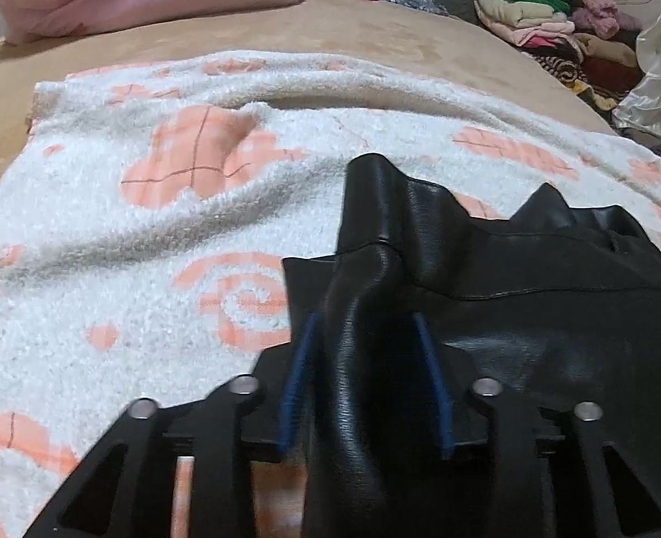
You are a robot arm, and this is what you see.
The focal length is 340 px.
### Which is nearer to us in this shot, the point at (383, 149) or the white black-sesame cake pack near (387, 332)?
I don't see any white black-sesame cake pack in this image.

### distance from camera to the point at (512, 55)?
Somewhere near 87.6 centimetres.

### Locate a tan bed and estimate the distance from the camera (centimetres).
(305, 28), 55.0 centimetres

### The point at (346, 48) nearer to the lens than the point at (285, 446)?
no

